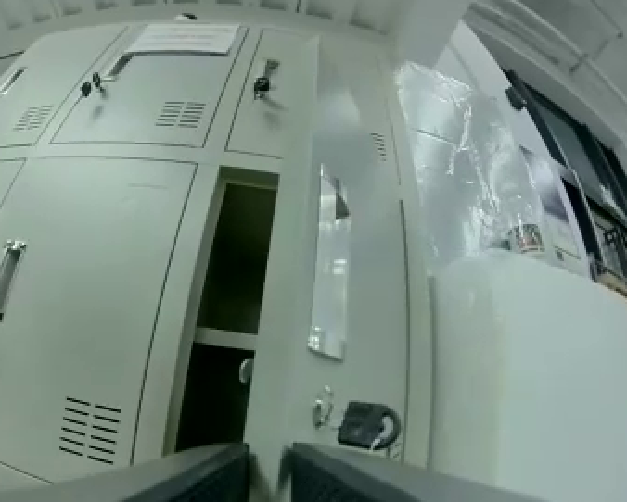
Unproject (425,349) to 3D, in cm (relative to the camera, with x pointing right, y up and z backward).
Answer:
(13.3, -10.9, -30.5)

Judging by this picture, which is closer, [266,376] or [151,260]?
[266,376]

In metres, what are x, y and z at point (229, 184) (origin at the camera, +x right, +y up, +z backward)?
(-0.116, 0.096, -0.383)

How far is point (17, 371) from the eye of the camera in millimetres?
185

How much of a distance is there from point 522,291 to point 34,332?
580mm

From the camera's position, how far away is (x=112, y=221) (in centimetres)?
29.3

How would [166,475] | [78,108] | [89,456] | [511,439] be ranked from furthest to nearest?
[78,108] > [511,439] > [89,456] > [166,475]

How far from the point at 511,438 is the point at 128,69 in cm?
82.3

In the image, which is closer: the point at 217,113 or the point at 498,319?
the point at 498,319

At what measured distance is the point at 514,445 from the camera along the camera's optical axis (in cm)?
24.6

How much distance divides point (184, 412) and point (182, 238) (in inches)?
8.08

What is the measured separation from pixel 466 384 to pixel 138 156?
1.701 ft

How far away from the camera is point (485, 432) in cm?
26.0

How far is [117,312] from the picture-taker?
24.9cm

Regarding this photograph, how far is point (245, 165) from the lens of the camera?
374 mm

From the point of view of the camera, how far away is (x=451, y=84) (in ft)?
2.507

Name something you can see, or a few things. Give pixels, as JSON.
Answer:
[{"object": "dark padlock", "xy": [366, 426]}]

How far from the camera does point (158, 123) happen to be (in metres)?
0.380
